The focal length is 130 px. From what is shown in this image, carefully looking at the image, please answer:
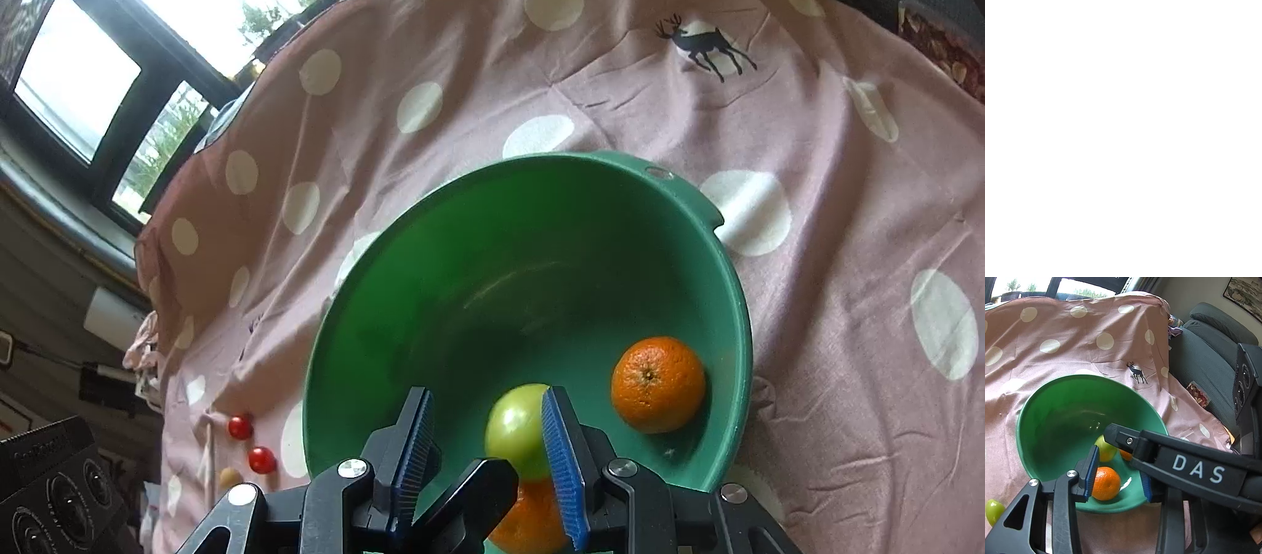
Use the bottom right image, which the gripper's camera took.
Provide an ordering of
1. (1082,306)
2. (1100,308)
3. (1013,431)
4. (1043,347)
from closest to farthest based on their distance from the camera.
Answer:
(1013,431) < (1043,347) < (1082,306) < (1100,308)

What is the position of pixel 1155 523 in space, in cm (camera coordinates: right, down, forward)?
(5.2, 17.1, 15.1)

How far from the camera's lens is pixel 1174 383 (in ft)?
1.817

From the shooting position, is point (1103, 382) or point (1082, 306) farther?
point (1082, 306)

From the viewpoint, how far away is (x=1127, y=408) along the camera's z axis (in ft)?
0.807

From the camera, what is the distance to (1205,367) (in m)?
0.538

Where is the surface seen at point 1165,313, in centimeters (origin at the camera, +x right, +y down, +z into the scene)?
(20.1, -47.4, 44.7)

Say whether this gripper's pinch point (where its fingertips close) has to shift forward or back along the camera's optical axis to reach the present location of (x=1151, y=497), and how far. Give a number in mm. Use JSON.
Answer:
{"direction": "back", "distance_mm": 67}

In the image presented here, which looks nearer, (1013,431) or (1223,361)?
(1013,431)

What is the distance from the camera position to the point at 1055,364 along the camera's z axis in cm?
31.9

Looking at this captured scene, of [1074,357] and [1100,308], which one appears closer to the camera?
[1074,357]

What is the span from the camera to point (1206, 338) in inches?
23.56

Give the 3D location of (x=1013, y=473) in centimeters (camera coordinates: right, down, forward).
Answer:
(-14.0, 7.5, 11.0)

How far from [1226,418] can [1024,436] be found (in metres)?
0.686

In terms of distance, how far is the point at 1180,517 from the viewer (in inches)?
1.69

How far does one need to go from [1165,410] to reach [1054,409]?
28.9cm

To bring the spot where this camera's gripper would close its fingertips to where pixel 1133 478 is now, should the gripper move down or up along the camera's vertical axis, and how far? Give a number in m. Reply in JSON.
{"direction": "down", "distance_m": 0.065}

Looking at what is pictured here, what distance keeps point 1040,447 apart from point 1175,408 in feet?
1.410

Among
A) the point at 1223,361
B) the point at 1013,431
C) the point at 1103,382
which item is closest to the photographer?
the point at 1013,431

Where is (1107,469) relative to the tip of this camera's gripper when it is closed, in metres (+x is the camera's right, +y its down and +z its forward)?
(-0.016, 0.033, 0.029)

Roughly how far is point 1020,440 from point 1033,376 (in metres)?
0.232

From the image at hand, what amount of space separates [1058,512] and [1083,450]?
0.163 metres

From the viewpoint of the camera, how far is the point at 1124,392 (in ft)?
0.770

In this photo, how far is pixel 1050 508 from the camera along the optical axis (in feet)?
0.345

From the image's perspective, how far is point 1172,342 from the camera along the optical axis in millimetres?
616

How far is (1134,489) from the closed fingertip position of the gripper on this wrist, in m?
0.080

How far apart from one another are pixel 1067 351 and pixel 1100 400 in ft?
0.854
